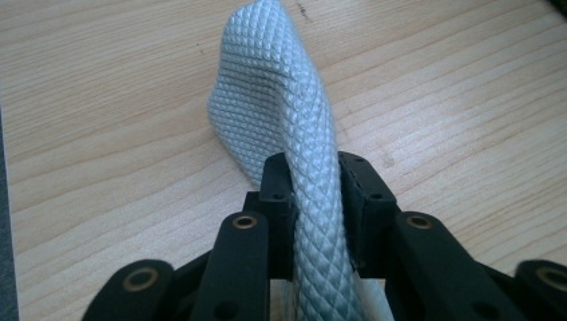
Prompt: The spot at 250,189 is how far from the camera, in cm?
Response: 12.6

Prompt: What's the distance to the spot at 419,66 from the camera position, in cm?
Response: 15.4

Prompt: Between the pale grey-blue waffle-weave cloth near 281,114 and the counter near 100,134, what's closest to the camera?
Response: pale grey-blue waffle-weave cloth

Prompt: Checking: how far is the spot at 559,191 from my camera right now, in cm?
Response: 12.9

